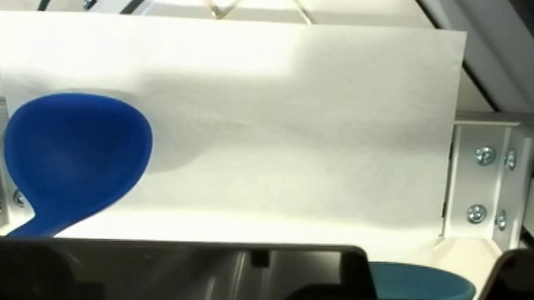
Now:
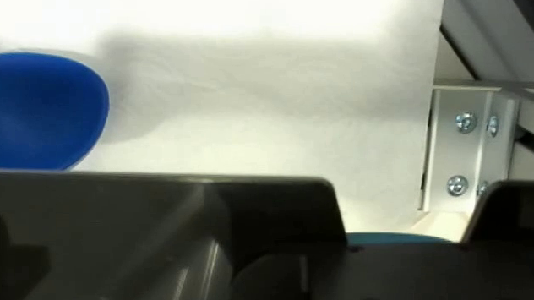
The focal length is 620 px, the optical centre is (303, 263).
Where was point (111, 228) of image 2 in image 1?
[173, 288]
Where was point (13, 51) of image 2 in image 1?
[64, 92]
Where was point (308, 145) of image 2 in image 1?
[336, 176]
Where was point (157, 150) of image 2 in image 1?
[194, 179]
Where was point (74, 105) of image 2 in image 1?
[120, 143]
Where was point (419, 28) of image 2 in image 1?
[442, 69]
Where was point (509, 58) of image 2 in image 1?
[528, 91]
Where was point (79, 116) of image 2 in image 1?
[124, 153]
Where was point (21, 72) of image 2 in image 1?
[72, 111]
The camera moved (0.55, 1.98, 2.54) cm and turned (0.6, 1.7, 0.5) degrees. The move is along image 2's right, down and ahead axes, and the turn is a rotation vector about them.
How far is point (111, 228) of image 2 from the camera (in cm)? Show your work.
Match in image 1: (173, 288)
Lens distortion: small
With the camera's turn undone = (173, 288) rotated by (-0.6, -1.7, -0.5) degrees = (154, 296)
Shift in y = 296 - 228 = 68 px
Pixels from centre = 296 - 263 = 33 px
Depth = (focal length * move down - pixels from centre * move ahead) / shift = (620 * 1.98 - 33 * 2.54) / 68 = (1227.6 - 83.82) / 68 = 1143.78 / 68 = 16.8 cm
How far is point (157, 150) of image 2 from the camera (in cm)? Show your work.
Match in image 1: (194, 179)
Lens distortion: small
With the camera's turn undone = (194, 179) rotated by (-0.6, -1.7, -0.5) degrees = (174, 186)
Shift in y = 186 - 150 = 36 px
Pixels from centre = 186 - 263 = -77 px
Depth = (focal length * move down - pixels from centre * move ahead) / shift = (620 * 1.98 - (-77) * 2.54) / 36 = (1227.6 - (-195.58)) / 36 = 1423.18 / 36 = 39.5 cm
